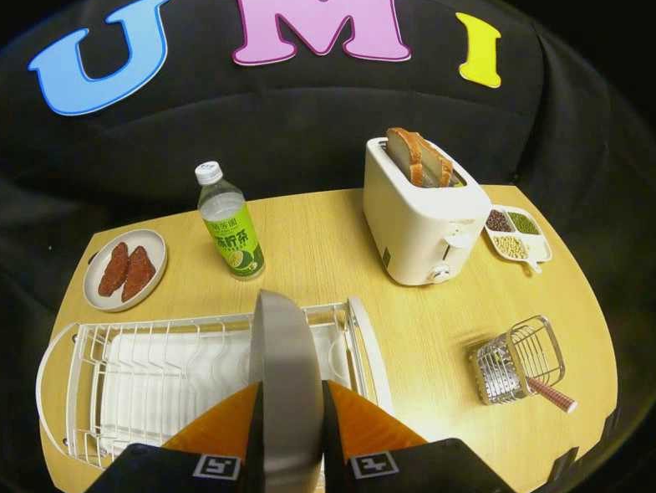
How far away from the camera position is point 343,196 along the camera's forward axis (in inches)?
22.03

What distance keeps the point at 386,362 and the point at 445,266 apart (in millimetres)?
165

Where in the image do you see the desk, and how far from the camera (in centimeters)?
[339,249], 45.2 centimeters

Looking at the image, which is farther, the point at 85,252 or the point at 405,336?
the point at 85,252

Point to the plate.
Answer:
(282,382)

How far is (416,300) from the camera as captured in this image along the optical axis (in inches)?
15.15

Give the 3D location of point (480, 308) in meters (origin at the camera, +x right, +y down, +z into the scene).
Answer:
(0.240, 0.101, 0.370)

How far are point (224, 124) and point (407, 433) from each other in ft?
1.814

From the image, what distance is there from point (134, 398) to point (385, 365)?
1.153ft

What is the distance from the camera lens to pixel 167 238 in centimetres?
48.4

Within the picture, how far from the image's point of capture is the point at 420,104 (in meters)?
0.508

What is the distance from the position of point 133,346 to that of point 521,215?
2.610ft

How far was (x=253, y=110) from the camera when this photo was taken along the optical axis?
0.442m

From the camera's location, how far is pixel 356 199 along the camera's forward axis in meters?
0.549

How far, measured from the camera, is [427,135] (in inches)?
22.67

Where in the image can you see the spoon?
[551,395]

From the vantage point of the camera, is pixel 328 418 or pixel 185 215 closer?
pixel 328 418

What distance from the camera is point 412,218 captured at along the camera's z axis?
0.299m

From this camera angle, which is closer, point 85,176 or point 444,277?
point 444,277

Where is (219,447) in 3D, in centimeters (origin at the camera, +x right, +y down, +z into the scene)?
(-3.6, 8.0, 6.5)
